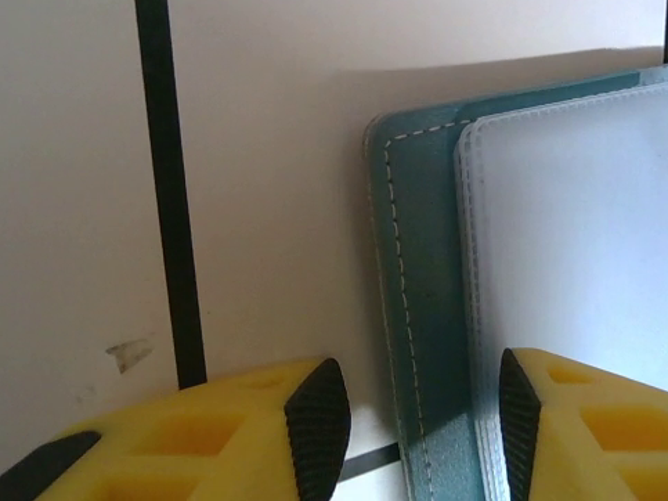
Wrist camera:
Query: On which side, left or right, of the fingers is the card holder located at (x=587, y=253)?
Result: Right for the card holder located at (x=587, y=253).
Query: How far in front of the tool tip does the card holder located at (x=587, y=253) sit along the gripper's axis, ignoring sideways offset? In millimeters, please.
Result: Approximately 18 mm.
